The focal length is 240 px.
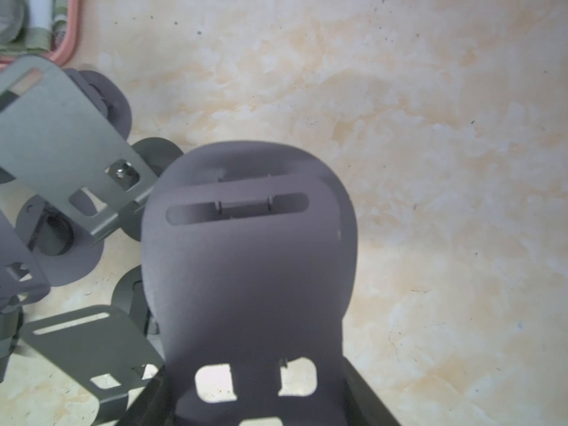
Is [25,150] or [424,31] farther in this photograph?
[424,31]

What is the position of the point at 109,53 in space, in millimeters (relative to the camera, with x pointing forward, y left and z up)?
(206, 157, 133)

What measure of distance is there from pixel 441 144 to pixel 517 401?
0.639 feet

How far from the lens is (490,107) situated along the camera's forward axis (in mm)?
212

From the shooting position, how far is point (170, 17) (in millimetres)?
210

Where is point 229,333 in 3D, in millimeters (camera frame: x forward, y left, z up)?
(67, 16, -33)

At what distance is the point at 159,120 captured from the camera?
0.204 metres

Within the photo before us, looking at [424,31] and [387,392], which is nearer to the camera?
[387,392]

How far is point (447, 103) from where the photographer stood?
0.211m

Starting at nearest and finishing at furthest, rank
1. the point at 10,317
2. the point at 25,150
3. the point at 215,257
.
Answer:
the point at 215,257 → the point at 25,150 → the point at 10,317

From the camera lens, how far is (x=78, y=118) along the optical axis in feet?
0.366

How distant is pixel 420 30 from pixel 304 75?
0.098m

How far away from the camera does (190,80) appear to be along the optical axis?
207mm

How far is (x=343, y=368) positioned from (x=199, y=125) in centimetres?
19.8

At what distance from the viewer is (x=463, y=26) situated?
0.708 feet

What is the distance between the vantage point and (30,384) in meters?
0.185

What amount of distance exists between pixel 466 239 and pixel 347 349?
125mm

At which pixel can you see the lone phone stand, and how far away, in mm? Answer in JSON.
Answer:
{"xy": [247, 266], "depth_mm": 66}
